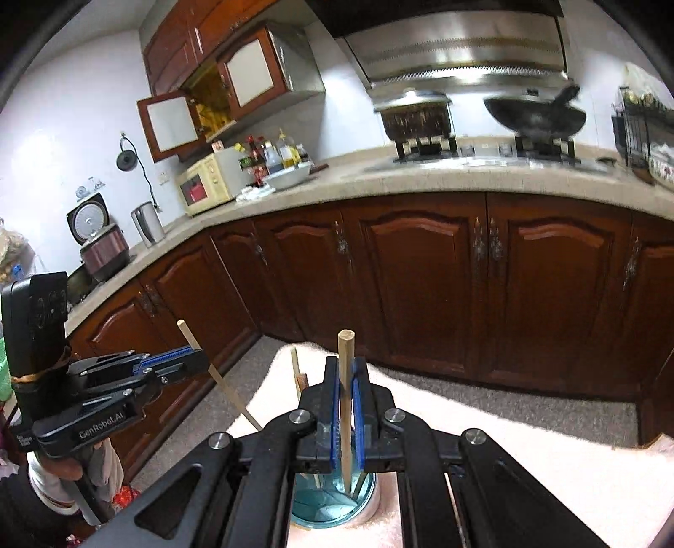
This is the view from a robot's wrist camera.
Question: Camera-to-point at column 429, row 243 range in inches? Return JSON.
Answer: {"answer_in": 25.3}

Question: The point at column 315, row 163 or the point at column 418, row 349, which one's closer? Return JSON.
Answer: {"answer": "point at column 418, row 349"}

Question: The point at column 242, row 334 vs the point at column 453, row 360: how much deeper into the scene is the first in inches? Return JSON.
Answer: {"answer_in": 22.9}

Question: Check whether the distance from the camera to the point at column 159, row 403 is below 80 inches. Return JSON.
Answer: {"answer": true}

